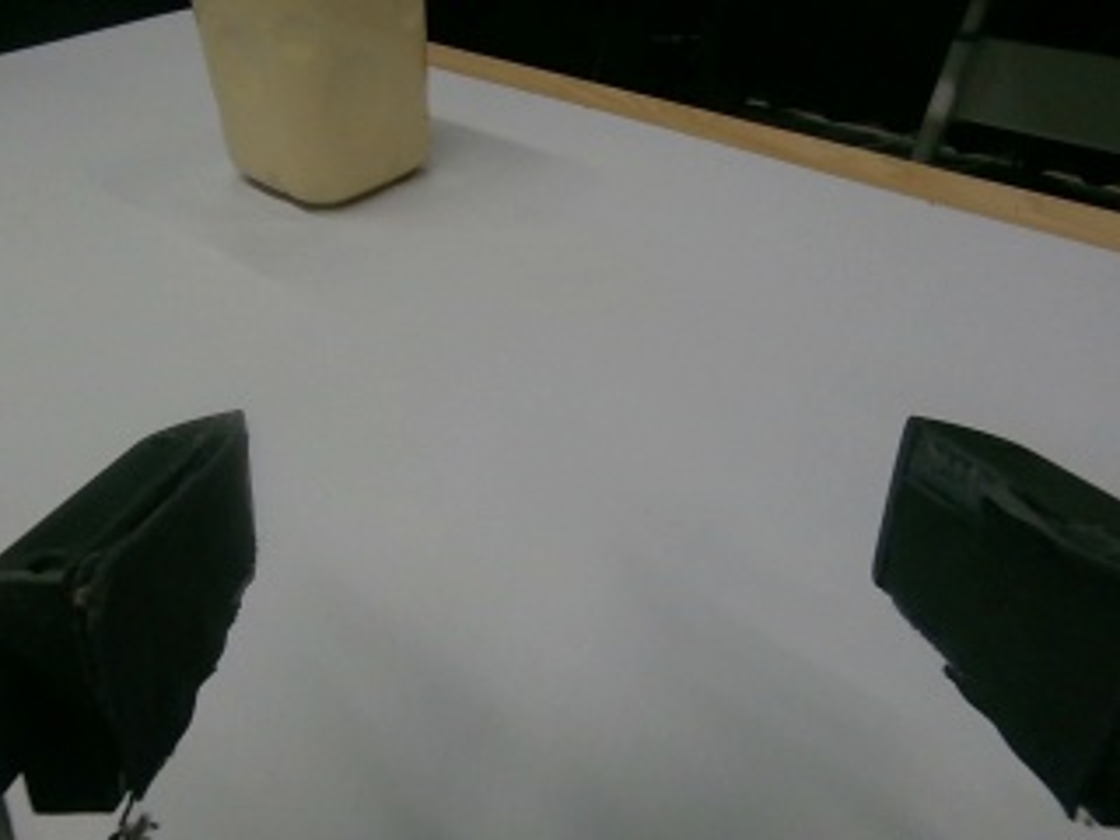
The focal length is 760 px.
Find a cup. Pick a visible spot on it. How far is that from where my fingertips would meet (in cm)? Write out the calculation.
Where the fingertips would meet: at (548, 463), depth ≈ 11.2 cm
Cup: at (316, 92), depth ≈ 32.0 cm
Ahead = object depth − fingertip depth = 32.0 − 11.2 = 20.8 cm
Right of the fingertips ≈ -8.1 cm
Down from the fingertips ≈ -14.4 cm
Distance = √(ahead² + right² + down²) = √(20.8² + (-8.1)² + (-14.4)²) = 26.6 cm
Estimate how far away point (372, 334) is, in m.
0.285
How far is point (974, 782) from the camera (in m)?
0.160
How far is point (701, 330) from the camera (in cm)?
28.6
